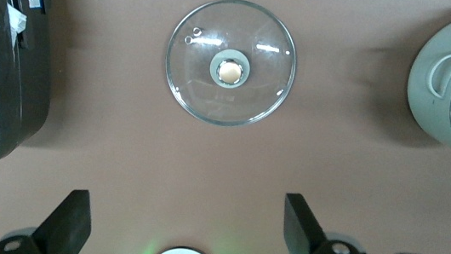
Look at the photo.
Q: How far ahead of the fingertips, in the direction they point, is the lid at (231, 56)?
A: That'd be 0.414 metres.
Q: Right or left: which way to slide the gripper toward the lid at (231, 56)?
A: Right, I think.
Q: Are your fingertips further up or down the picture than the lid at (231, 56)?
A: In the picture, the fingertips appear further down.
